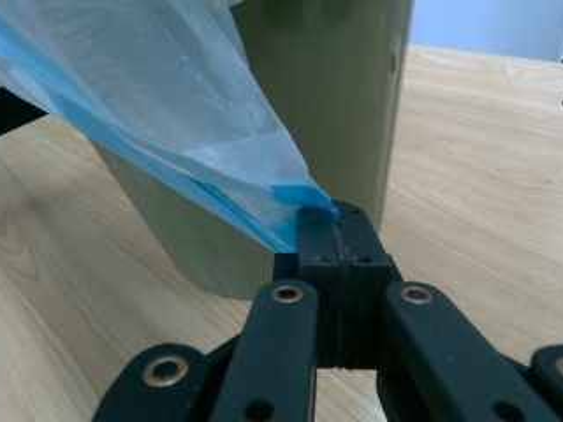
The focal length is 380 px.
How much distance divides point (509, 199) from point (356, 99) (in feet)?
0.567

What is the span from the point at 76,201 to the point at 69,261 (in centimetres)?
7.9

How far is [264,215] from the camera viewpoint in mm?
121

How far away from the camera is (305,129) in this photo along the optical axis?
15.5 centimetres

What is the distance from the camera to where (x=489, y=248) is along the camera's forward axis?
232 millimetres

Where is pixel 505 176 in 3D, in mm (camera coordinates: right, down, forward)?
(168, -26, 279)

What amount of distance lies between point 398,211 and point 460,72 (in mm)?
244

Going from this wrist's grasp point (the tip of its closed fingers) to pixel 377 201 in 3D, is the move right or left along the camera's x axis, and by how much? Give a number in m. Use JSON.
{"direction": "right", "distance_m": 0.042}

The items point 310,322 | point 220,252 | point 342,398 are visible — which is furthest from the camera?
point 220,252

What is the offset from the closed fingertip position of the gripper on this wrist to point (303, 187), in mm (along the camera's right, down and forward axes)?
(-6, -13, -1)

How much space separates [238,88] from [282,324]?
0.202 feet

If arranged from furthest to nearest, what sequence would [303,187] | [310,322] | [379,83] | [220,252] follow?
[220,252], [379,83], [303,187], [310,322]

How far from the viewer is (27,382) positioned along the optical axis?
0.219 metres

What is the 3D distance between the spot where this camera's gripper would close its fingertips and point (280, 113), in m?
0.059

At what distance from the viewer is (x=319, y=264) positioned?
0.078m

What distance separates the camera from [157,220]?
20.8cm

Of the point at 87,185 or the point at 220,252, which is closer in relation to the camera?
the point at 220,252

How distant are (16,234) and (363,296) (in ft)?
1.130

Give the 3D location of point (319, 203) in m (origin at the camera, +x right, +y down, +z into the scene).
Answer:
(0.012, -0.002, 0.117)

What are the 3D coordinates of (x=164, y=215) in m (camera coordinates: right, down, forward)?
(-0.060, 0.002, 0.198)

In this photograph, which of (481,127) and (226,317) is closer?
(226,317)

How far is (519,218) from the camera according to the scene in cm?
24.5

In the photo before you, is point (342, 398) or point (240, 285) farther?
point (240, 285)

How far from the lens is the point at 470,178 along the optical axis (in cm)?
28.4

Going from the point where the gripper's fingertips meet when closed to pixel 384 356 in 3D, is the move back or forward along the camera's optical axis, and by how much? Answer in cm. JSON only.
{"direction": "back", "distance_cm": 3.8}

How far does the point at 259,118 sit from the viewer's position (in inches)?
4.05

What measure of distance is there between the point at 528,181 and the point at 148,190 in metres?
0.258
